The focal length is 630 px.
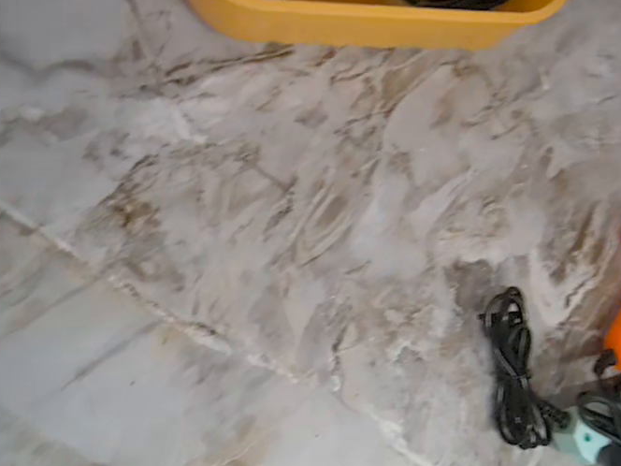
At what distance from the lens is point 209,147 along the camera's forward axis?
380 mm

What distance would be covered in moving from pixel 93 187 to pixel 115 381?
0.327ft

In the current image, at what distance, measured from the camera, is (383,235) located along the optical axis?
0.394 meters

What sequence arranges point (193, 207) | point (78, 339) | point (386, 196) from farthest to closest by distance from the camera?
point (386, 196), point (193, 207), point (78, 339)

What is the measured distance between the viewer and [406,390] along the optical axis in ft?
1.248

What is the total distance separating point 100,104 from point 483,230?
242 millimetres

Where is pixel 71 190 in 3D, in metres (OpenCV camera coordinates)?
(-0.127, -0.020, 0.361)

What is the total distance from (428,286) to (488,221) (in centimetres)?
6.1

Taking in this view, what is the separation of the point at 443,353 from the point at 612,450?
0.396 ft

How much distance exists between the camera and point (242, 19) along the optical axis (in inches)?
14.07

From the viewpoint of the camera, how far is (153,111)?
0.378 metres

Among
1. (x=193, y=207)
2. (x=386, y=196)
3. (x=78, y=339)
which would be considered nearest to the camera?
(x=78, y=339)

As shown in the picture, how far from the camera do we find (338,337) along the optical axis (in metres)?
0.377

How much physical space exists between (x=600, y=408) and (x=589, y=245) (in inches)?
4.50

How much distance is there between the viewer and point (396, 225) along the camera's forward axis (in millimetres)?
396

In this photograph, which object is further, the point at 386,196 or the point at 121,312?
the point at 386,196

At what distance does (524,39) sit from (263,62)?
186 mm

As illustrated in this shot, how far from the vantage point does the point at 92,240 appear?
1.178 ft

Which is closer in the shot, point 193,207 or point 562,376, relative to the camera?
point 193,207

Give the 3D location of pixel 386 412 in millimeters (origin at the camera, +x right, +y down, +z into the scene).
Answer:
(48, 104, 375)

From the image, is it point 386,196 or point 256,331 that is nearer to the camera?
point 256,331

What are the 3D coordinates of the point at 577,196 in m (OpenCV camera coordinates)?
(0.190, -0.023, 0.428)

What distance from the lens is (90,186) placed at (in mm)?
364
